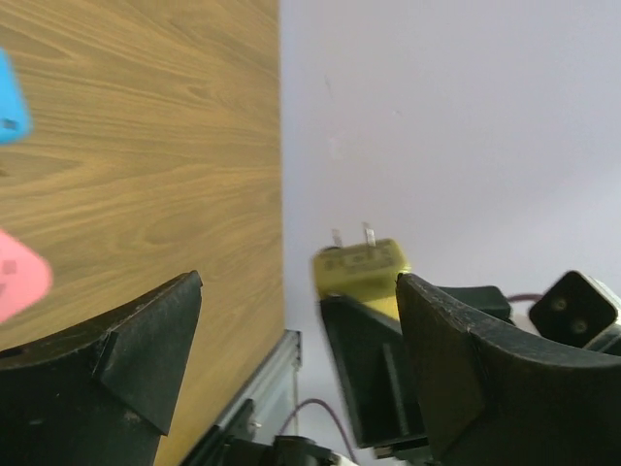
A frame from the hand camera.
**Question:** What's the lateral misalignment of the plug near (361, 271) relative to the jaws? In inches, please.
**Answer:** right: 1.0 inches

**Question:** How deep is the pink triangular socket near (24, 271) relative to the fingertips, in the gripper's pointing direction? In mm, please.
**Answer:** approximately 35 millimeters

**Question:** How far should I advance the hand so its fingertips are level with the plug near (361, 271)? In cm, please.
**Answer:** approximately 1.1 centimeters

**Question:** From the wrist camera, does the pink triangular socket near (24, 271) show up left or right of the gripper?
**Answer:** left

